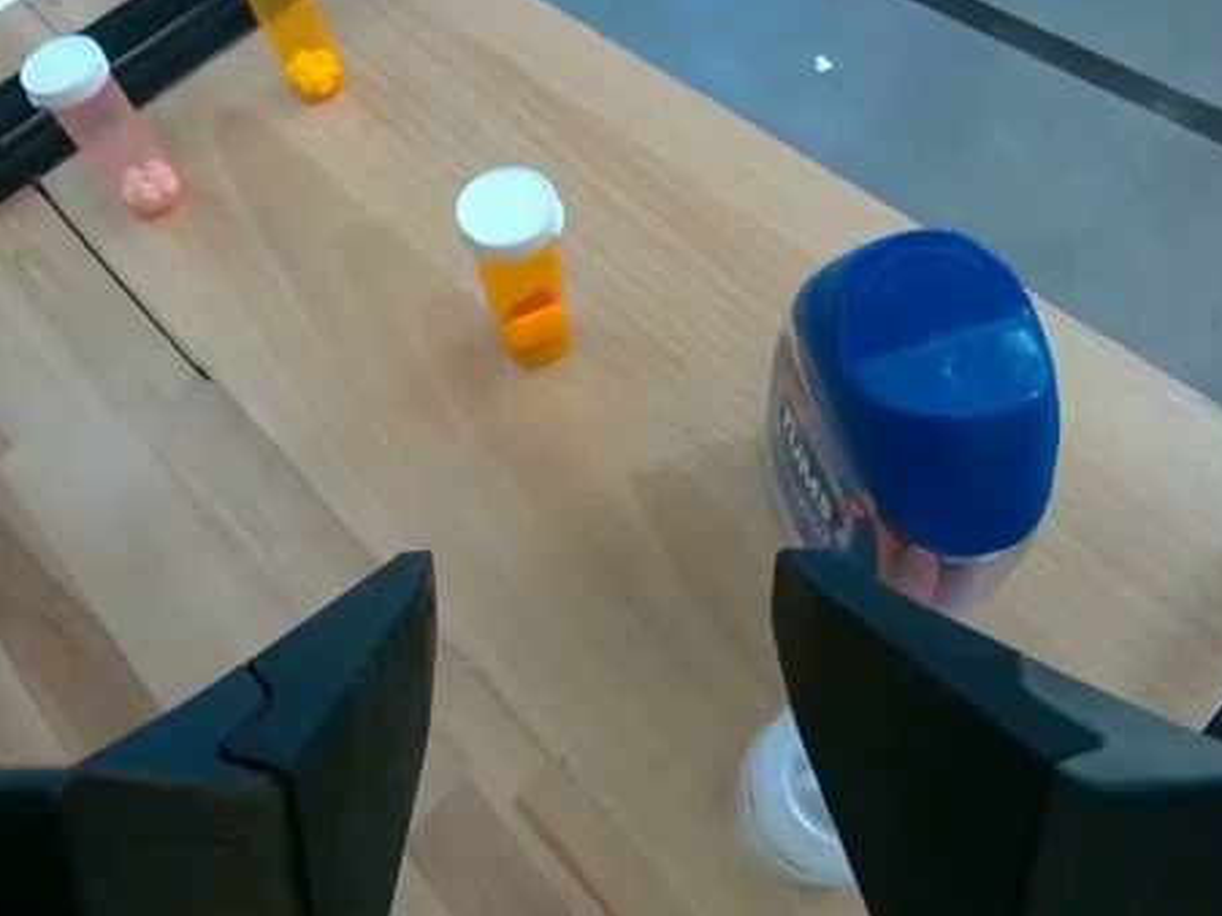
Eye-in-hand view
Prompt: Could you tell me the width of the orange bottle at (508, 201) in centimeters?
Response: Probably around 2.2 centimeters.

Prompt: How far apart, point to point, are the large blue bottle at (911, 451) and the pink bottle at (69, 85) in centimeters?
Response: approx 26.8 centimeters

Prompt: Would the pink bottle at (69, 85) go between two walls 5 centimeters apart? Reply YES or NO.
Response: YES

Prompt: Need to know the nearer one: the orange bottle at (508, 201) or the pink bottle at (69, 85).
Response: Looks like the orange bottle.

